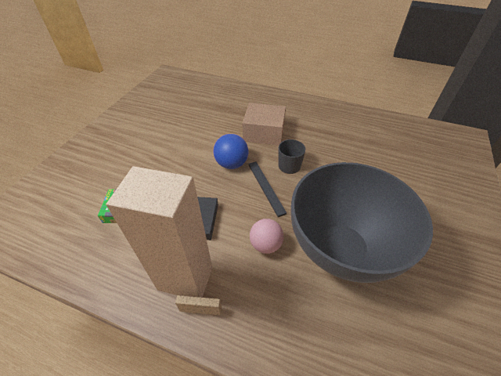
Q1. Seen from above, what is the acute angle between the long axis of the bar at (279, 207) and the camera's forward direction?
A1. approximately 22°

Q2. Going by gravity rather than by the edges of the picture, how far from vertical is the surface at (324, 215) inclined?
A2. approximately 46°

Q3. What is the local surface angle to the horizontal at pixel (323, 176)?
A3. approximately 81°

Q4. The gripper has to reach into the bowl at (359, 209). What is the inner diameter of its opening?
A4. approximately 19.0 centimetres

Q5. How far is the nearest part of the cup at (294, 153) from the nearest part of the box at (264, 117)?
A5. approximately 4.0 centimetres

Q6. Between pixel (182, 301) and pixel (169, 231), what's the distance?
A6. approximately 15.6 centimetres

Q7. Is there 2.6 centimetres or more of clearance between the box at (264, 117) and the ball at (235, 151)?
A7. yes

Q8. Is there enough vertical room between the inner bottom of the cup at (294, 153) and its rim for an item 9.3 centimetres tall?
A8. no

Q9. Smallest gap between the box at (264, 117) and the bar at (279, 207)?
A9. approximately 6.8 centimetres

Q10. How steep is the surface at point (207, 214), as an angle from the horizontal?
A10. approximately 0°

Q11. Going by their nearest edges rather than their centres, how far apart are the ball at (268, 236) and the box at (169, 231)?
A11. approximately 7.0 centimetres

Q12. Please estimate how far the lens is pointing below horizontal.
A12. approximately 49°

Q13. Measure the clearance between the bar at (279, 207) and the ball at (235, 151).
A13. approximately 1.1 centimetres

